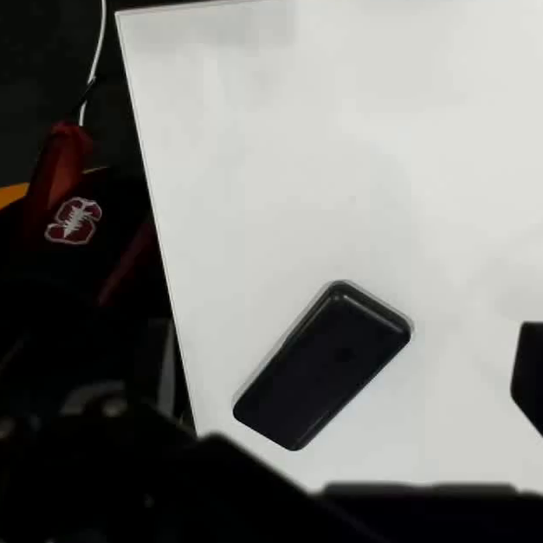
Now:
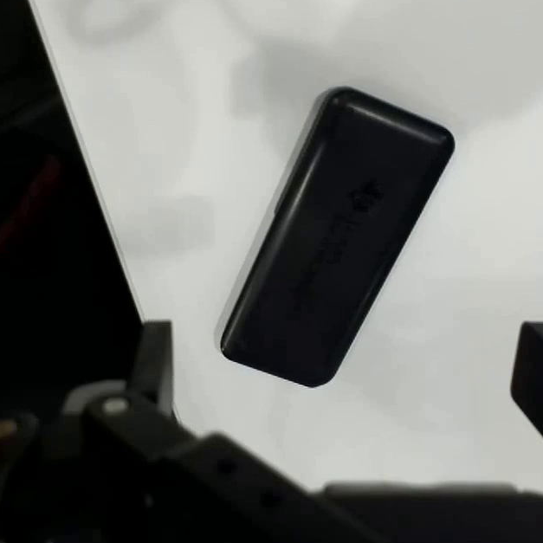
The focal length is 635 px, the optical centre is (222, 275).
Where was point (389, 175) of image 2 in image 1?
[362, 344]
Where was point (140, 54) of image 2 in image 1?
[214, 233]
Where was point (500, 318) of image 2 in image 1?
[429, 440]
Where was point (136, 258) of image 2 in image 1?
[190, 351]
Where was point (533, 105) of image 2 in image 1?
[475, 322]
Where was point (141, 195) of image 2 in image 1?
[199, 311]
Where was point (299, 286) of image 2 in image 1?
[291, 391]
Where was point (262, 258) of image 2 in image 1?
[270, 369]
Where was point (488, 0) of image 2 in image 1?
[453, 254]
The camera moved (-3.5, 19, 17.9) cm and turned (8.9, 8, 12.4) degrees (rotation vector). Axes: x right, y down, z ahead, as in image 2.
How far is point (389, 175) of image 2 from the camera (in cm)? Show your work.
Same point in image 1: (362, 344)
Lens distortion: small
Without the rotation = (362, 344) rotated by (-8.9, -8, -12.4) degrees = (296, 420)
Parallax in y = 420 - 175 = 245 px
Pixels from centre = 420 - 275 = 145 px
Depth = (focal length * move down - pixels from centre * move ahead) / parallax = (635 * 19 - 145 * 17.9) / 245 = (12065 - 2595.5) / 245 = 9469.5 / 245 = 38.7 cm
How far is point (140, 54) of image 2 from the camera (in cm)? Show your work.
Same point in image 1: (214, 233)
Lens distortion: small
Without the rotation = (214, 233) rotated by (-8.9, -8, -12.4) degrees = (127, 344)
Parallax in y = 344 - 54 = 290 px
Pixels from centre = 344 - 275 = 69 px
Depth = (focal length * move down - pixels from centre * move ahead) / parallax = (635 * 19 - 69 * 17.9) / 290 = (12065 - 1235.1) / 290 = 10829.9 / 290 = 37.3 cm
